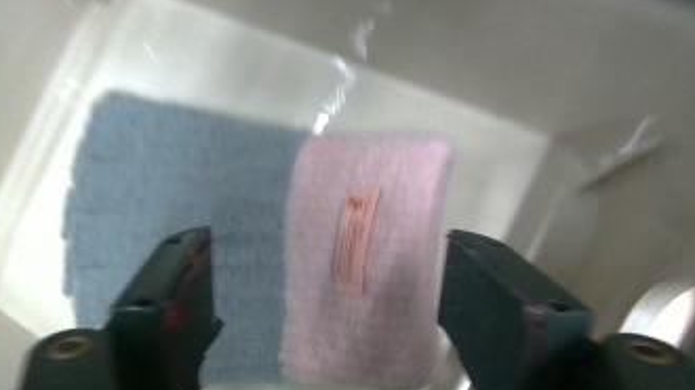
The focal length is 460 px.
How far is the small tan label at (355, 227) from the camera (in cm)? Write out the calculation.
Actual span ≈ 3.4 cm
Edges: (345, 292), (362, 191)
Span in the image = √((362 - 345)² + (292 - 191)²) = 102 px
Distance = focal length × actual span / span in the image = 460 × 3.4 / 102 = 15.3 cm
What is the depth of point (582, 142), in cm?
15.5
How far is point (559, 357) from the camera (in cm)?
6.9
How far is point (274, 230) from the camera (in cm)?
16.7
